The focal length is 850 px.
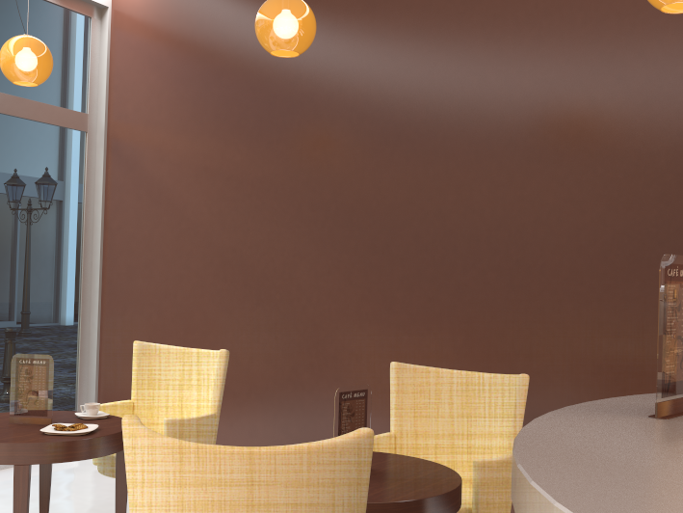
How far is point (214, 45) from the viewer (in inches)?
247

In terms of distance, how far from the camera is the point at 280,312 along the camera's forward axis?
19.3 feet

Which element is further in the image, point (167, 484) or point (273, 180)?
point (273, 180)

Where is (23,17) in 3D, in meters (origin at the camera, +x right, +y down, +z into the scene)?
(-2.28, -1.71, 6.16)

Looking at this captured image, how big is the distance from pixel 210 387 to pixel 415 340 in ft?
4.27

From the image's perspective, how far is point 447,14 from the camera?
525 centimetres

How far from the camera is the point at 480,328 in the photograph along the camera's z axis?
16.5 ft

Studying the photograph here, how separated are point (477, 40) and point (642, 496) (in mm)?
4138

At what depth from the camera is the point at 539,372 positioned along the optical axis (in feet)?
15.6

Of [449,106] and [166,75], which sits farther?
[166,75]

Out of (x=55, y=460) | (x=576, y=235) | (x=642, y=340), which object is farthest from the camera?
(x=576, y=235)

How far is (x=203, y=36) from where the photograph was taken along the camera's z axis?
633 cm

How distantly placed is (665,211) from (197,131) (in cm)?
345

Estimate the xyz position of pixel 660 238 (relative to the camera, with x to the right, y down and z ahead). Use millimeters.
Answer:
(1607, -90, 4294)

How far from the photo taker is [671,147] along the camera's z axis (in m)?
4.27

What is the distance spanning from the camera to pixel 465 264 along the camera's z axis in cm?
510

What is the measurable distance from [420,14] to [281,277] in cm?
196

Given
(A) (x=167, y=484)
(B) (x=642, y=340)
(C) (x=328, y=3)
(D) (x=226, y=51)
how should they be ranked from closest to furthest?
(A) (x=167, y=484) → (B) (x=642, y=340) → (C) (x=328, y=3) → (D) (x=226, y=51)

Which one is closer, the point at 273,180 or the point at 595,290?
the point at 595,290

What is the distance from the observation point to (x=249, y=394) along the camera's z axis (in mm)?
6005

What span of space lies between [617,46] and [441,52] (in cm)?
114

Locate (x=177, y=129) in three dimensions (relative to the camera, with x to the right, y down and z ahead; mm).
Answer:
(-1228, -949, 6424)

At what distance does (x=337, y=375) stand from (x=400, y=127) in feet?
5.45
